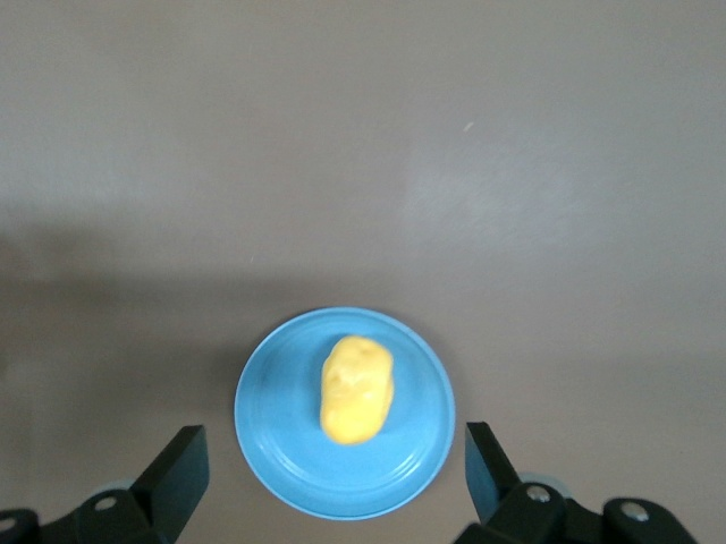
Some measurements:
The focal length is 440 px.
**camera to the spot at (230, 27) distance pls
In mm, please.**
384

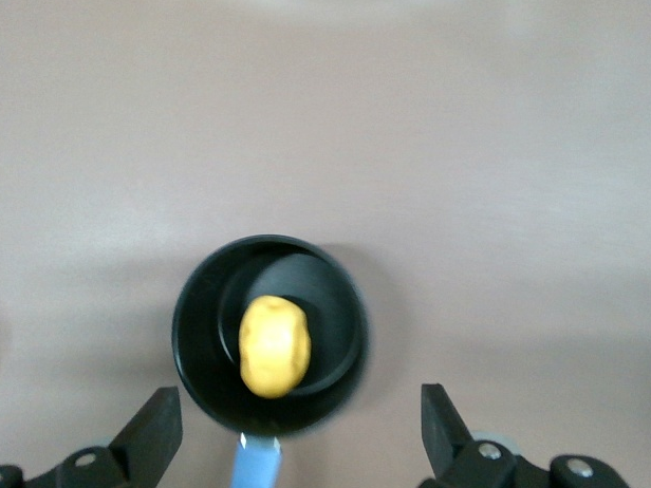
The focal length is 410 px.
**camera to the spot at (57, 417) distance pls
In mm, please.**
452

